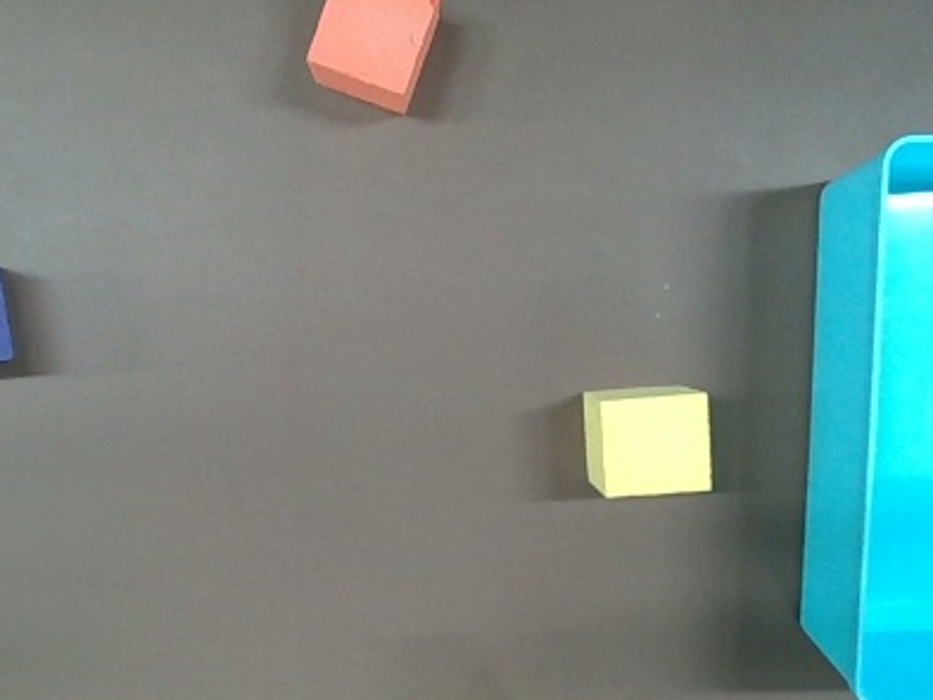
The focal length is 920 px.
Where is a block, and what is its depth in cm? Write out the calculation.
Location: (376, 29)
Edge pixels: (321, 16), (427, 53)
Size in the image = √((427 − 321)² + (53 − 16)²) = 112 px
Physical size ≈ 6.3 cm
Distance from the camera = focal length × physical size / size in the image = 920 × 6.3 / 112 = 51.8 cm
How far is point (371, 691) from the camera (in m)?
0.634
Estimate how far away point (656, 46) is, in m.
0.567
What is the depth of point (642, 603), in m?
0.621
